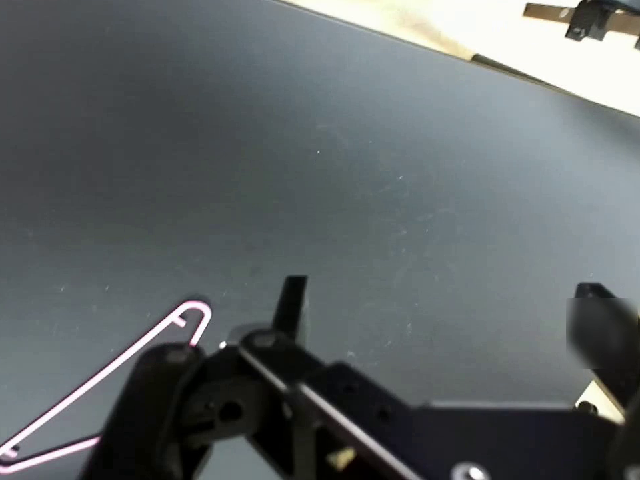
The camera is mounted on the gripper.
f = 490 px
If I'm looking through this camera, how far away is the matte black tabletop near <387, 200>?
roughly 22.1in
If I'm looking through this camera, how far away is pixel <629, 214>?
roughly 24.4in
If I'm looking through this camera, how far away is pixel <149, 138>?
roughly 19.4in
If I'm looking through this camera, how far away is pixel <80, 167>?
roughly 19.6in
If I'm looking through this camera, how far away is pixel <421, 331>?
roughly 26.4in
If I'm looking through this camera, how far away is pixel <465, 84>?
roughly 19.9in
